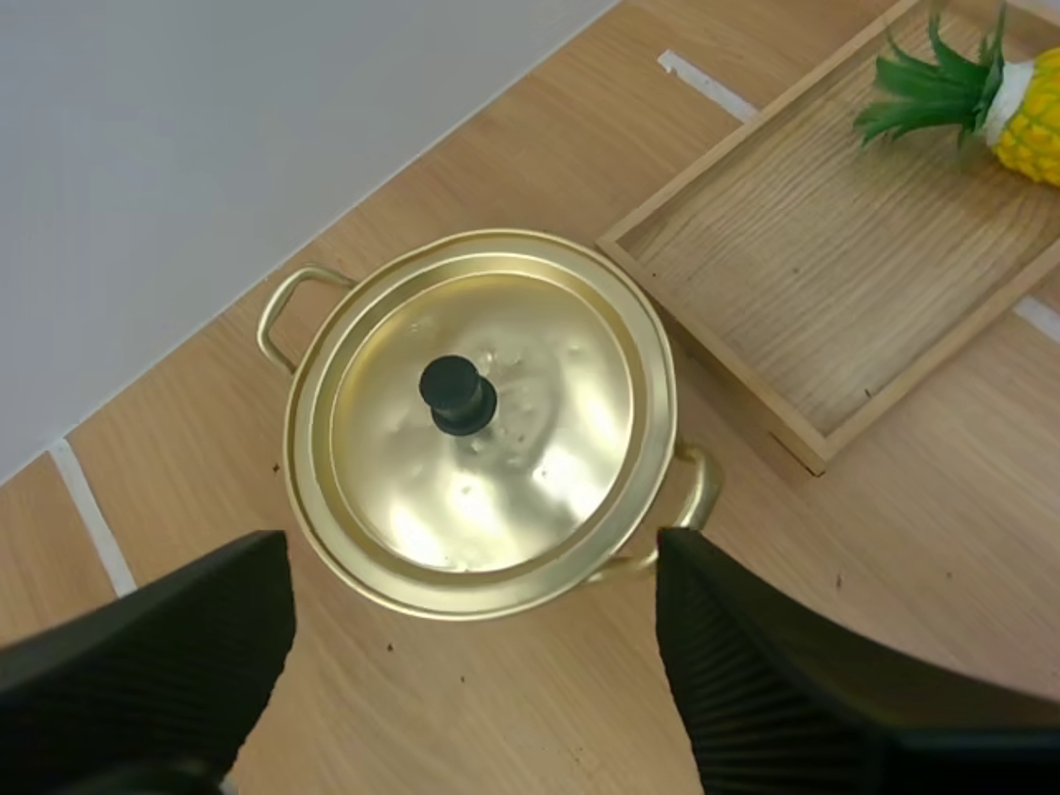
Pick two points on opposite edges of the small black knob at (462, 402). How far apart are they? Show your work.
Physical size ≈ 3.3 cm
Opposite edges: (440, 358), (476, 430)
Size in the image = √((476 - 440)² + (430 - 358)²) = 80 px
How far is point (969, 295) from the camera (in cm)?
30.5
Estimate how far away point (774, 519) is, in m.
0.297
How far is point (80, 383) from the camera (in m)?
0.376
